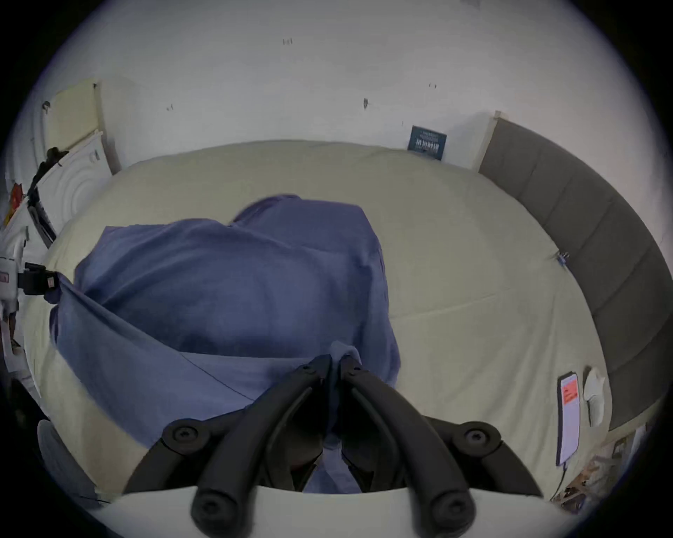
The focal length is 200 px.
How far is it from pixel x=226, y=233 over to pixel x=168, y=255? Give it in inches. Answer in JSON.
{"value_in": 3.7}
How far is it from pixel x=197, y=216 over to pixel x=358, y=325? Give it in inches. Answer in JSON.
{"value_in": 13.7}
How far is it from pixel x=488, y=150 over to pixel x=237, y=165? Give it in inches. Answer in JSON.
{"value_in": 39.7}
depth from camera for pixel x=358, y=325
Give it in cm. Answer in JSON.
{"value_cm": 18.4}
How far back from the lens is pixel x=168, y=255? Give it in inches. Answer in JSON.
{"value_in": 8.2}
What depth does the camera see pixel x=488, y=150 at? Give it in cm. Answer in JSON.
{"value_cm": 61.5}
